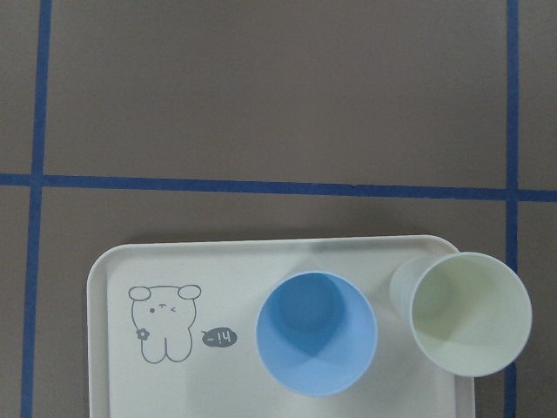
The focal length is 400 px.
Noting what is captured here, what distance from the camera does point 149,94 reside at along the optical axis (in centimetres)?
34.1

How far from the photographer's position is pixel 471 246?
337mm

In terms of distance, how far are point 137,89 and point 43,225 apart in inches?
5.50

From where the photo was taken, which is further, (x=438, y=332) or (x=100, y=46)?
(x=100, y=46)

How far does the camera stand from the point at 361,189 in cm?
33.8

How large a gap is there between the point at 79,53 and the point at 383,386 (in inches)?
14.82

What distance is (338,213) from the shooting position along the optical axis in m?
0.338

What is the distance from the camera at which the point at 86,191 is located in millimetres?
340

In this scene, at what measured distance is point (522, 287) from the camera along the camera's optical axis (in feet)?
0.818

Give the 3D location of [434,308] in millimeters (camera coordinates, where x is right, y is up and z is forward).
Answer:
(126, -79, 328)

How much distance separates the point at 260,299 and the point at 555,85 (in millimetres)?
306

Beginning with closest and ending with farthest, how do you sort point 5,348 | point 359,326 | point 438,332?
point 359,326 < point 438,332 < point 5,348

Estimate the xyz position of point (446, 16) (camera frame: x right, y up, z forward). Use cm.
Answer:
(14.1, 16.5, 34.2)

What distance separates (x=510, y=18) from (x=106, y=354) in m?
0.440

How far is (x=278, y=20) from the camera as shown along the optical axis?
34.3 cm

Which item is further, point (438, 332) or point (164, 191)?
point (164, 191)

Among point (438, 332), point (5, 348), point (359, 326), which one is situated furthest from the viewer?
point (5, 348)

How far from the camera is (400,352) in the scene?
33.1 centimetres

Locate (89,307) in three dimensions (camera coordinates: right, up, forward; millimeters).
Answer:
(-152, -77, 323)

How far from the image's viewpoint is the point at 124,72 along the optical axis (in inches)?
13.46

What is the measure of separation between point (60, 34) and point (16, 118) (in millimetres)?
81

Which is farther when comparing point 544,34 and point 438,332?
point 544,34

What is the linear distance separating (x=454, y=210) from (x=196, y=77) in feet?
0.800
